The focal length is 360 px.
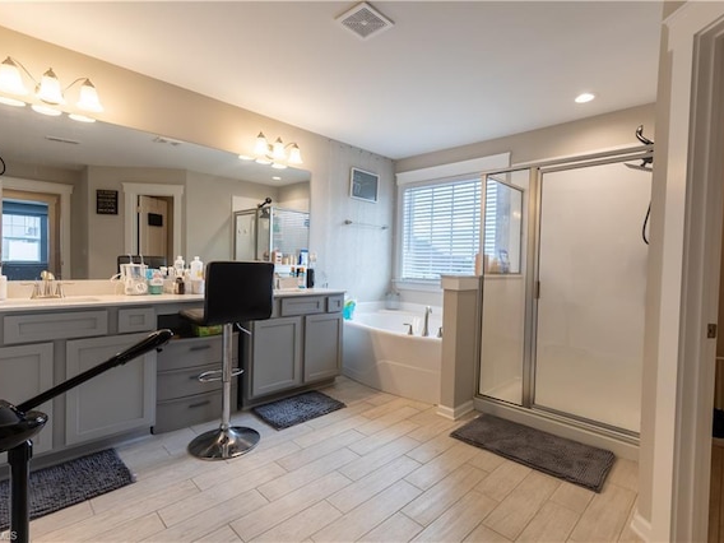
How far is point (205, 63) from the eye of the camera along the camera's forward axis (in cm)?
243

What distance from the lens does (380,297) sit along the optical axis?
15.1 feet

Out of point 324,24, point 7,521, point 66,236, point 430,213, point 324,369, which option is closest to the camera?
point 7,521

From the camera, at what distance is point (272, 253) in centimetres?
348

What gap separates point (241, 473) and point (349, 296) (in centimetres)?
239

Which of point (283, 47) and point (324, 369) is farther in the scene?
point (324, 369)

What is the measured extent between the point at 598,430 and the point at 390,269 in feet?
9.43

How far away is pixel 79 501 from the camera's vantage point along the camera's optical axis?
171 cm

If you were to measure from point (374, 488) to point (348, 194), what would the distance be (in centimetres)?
299

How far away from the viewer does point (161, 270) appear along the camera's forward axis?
276 centimetres

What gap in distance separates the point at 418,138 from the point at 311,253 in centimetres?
164

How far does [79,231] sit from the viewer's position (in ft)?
8.06

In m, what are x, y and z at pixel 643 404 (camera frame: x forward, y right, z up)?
(1.53, 1.21, -0.57)

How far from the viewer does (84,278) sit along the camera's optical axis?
2.48 m

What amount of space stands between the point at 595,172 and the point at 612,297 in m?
0.99

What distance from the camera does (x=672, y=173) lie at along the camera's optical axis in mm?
1339

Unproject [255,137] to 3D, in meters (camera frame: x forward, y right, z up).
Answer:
(3.26, -0.94, 1.20)

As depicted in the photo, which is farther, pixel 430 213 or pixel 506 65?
pixel 430 213

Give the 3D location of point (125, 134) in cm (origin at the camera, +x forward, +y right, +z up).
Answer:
(258, -164, 96)

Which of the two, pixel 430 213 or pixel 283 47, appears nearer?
pixel 283 47

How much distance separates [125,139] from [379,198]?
104 inches

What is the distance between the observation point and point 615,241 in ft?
9.25

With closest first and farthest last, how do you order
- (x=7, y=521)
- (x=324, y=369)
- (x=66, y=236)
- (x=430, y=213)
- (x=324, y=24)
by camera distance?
(x=7, y=521), (x=324, y=24), (x=66, y=236), (x=324, y=369), (x=430, y=213)
